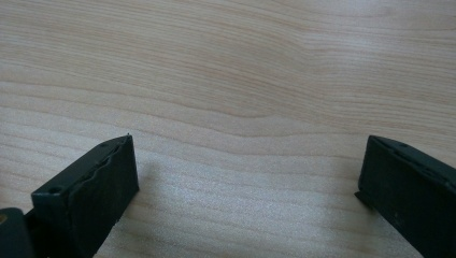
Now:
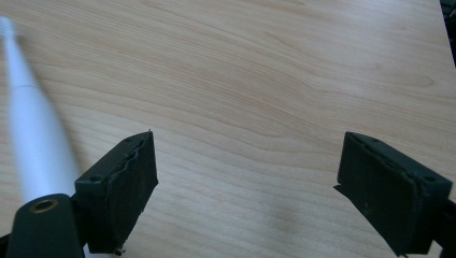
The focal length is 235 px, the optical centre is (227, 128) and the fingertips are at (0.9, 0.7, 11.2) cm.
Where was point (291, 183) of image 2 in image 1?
[283, 180]
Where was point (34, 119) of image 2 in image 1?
out of view
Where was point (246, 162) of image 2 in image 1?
[218, 157]
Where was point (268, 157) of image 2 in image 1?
[248, 146]
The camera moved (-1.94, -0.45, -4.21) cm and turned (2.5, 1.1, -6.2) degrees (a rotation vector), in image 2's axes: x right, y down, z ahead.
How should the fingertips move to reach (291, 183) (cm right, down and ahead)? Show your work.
Match in image 1: (283, 180)
Lens distortion: small
Without the rotation = (283, 180) rotated by (-2.5, -1.1, 6.2) degrees = (272, 196)
Disparity in x = 272 - 291 = -19 px
Pixels from centre = 272 - 227 = 45 px
Depth = (focal length * move right - pixels from centre * move ahead) / disparity = (235 * (-1.94) - 45 * (-4.21)) / (-19) = (-455.9 - (-189.45)) / (-19) = -266.45 / (-19) = 14.0 cm
Right of the camera = (x - centre x) * depth / focal length = (291 - 227) * 14.0 / 235 = 3.8 cm
Down from the camera = (y - centre y) * depth / focal length = (183 - 128) * 14.0 / 235 = 3.3 cm
From the fingertips = (right, down, depth) - fingertips = (3.8, 3.3, 14.0) - (0.9, 0.7, 11.2) = (2.9, 2.6, 2.8) cm
If I closed now, would that point be between the fingertips? no
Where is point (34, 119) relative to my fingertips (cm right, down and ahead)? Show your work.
Match in image 1: out of view, so can't triangulate
Depth by eye ~ 13.0 cm
Right of the camera = (x - centre x) * depth / focal length = (34 - 227) * 13.0 / 235 = -10.7 cm
Down from the camera = (y - centre y) * depth / focal length = (119 - 128) * 13.0 / 235 = -0.5 cm
From the fingertips = (right, down, depth) - fingertips = (-10.7, -0.5, 13.0) - (0.9, 0.7, 11.2) = (-11.6, -1.2, 1.8) cm
If I closed now, would that point be between the fingertips? no
